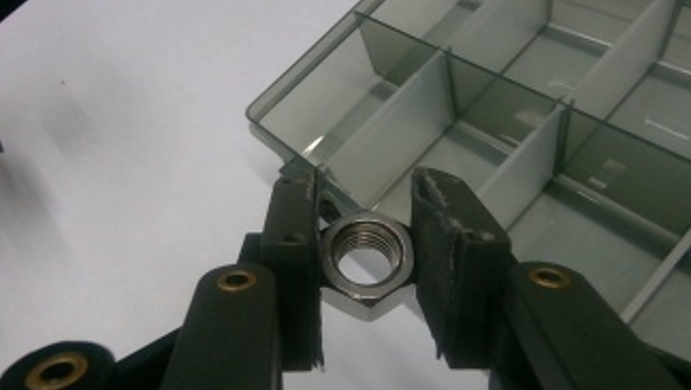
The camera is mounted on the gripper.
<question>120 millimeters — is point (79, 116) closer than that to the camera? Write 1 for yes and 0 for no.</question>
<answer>0</answer>
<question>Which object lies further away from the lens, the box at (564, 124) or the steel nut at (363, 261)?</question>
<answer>That's the steel nut.</answer>
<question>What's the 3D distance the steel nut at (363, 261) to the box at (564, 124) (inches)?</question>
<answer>Roughly 3.4 inches.</answer>
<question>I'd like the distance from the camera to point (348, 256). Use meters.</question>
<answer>Point (348, 256) sits about 0.188 meters away.</answer>
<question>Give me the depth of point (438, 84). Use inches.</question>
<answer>Estimated at 7.1 inches.</answer>
